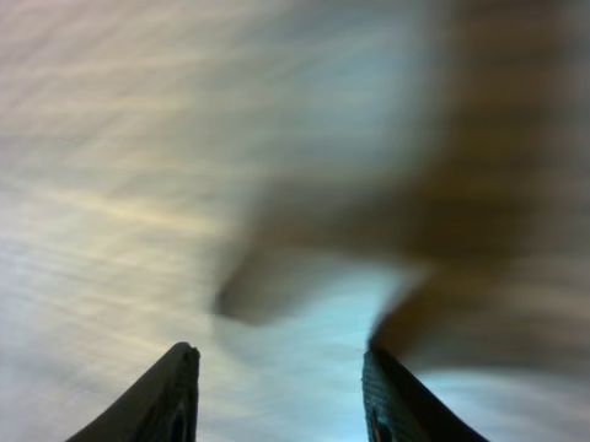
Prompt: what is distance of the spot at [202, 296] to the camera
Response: 10.8 cm

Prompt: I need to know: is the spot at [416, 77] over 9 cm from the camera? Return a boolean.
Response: false

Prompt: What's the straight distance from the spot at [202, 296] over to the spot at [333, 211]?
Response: 4.7 cm

